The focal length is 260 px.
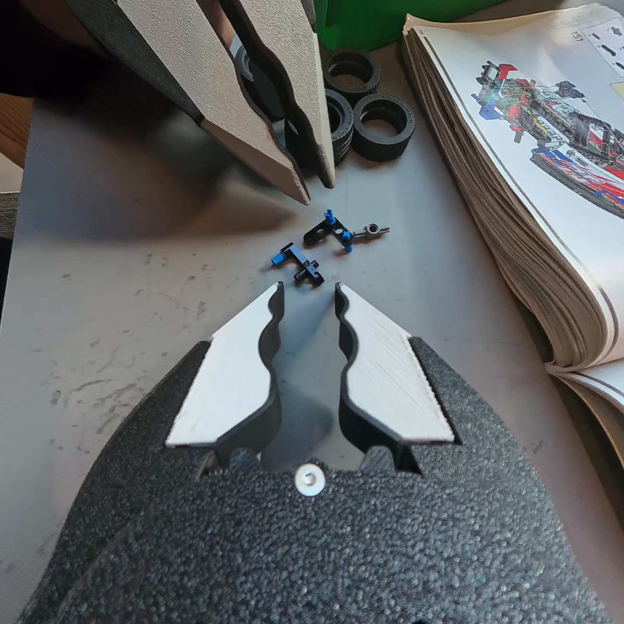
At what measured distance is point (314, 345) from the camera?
149 mm

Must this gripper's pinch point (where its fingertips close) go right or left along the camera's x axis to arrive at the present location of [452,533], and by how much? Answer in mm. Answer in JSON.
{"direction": "right", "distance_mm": 24}

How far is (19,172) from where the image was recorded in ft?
2.968

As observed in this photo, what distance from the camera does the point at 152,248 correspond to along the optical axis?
157mm

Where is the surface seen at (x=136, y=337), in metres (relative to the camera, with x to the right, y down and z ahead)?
(-0.097, 0.014, 0.145)

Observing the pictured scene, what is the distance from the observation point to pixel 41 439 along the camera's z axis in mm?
130

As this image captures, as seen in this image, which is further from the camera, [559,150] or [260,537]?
[559,150]

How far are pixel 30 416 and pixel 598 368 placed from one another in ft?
0.968

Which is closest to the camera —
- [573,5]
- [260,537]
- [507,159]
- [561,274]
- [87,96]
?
[260,537]

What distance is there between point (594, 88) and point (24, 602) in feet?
1.455

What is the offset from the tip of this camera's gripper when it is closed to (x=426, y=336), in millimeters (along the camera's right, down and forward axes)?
(67, 28, 1)

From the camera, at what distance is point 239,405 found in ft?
0.232

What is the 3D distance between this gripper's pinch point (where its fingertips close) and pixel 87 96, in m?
0.205

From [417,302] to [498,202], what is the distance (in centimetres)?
7.4

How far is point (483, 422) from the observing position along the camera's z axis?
67 mm

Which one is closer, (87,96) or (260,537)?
(260,537)

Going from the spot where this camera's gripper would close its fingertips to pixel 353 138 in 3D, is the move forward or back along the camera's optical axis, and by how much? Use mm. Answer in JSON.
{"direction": "forward", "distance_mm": 22}

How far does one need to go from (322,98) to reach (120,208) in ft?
0.440

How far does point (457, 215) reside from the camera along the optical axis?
0.569 ft

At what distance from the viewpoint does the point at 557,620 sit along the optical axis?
0.037 meters

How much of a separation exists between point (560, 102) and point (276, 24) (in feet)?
0.638

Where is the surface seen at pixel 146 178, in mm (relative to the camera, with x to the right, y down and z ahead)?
(-106, -85, 167)

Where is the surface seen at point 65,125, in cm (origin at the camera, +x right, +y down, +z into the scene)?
(-16.2, -12.3, 17.3)

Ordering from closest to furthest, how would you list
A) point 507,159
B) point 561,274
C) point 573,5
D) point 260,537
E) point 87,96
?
point 260,537 < point 561,274 < point 507,159 < point 87,96 < point 573,5

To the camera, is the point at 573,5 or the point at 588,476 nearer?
the point at 588,476

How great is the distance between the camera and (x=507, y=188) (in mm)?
145

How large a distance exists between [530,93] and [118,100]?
28.0 cm
